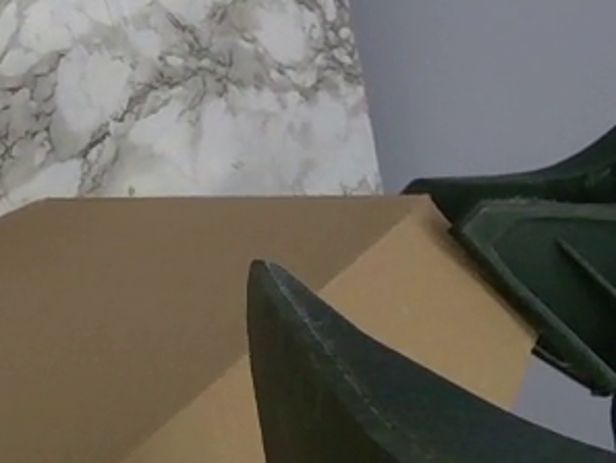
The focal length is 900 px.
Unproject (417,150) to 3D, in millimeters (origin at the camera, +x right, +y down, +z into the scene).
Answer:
(94, -74, 846)

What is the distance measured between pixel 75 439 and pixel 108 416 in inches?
0.40

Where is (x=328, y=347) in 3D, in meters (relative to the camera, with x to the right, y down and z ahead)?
(0.002, 0.013, 0.108)

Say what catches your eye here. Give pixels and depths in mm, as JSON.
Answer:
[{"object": "box", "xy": [102, 345], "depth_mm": 228}]

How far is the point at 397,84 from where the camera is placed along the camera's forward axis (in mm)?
833

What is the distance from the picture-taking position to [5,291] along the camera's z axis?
0.936 ft

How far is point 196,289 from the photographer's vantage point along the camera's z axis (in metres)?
0.258

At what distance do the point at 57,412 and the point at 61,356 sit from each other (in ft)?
0.109

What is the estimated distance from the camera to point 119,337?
0.758ft

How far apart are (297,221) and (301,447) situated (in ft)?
0.652

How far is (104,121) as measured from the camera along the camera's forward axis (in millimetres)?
462

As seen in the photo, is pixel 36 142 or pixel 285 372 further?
pixel 36 142

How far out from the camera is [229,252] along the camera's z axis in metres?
0.289

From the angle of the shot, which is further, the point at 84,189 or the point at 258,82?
the point at 258,82

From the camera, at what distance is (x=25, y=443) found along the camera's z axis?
0.182 m

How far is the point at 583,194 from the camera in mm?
376

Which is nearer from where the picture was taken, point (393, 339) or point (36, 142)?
point (393, 339)

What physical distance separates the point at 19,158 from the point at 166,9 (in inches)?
6.56
